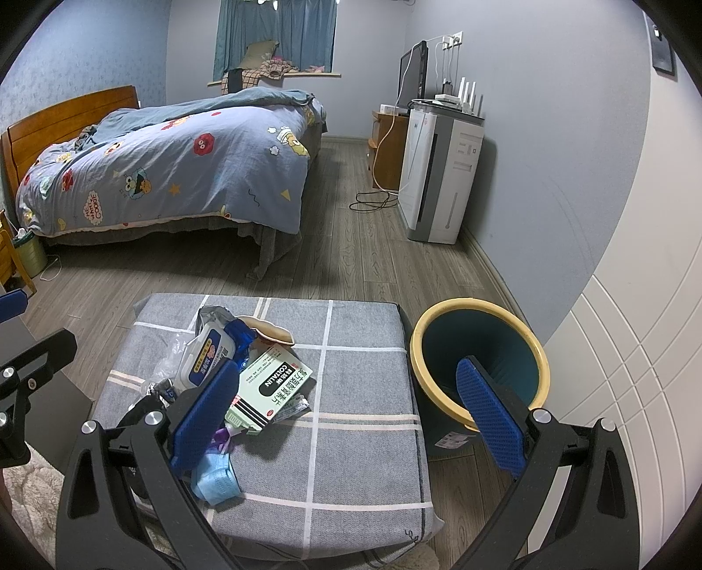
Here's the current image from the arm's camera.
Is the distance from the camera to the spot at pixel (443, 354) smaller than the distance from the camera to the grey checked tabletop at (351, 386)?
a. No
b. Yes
a

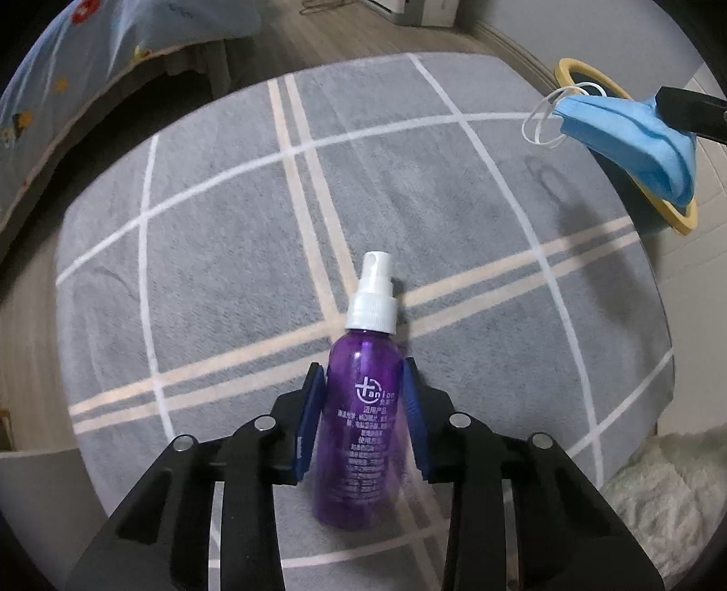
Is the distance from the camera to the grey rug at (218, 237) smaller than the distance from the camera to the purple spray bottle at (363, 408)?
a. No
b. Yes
a

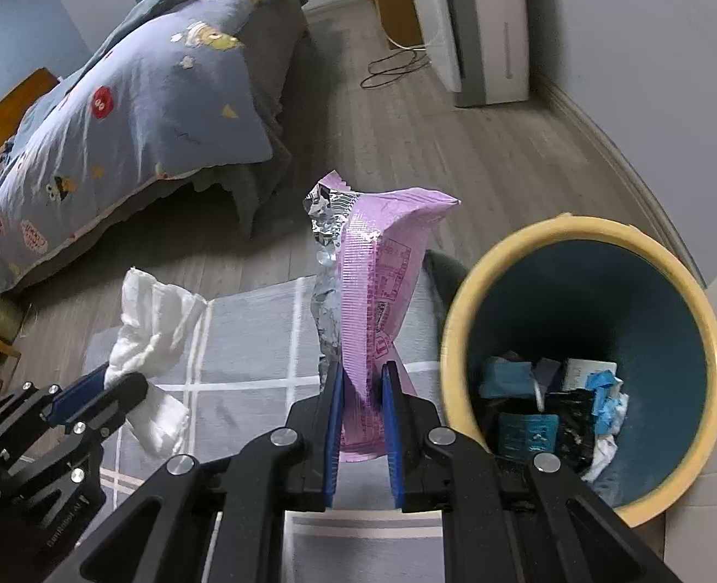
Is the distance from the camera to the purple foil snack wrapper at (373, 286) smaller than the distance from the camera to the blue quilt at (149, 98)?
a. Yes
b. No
a

